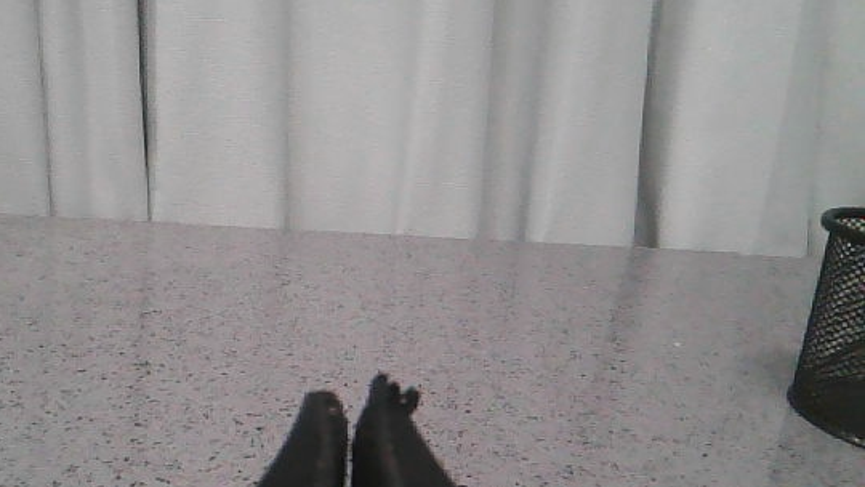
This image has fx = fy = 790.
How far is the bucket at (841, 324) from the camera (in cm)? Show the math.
Actual size ≈ 10.5 cm
Edges: (826, 212), (826, 433)
Size in the image = 433 - 212 = 221 px
Depth = focal length * actual size / size in the image = 790 * 10.5 / 221 = 37.5 cm
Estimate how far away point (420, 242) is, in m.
0.626
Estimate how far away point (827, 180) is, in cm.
70.9
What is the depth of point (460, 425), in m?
0.360
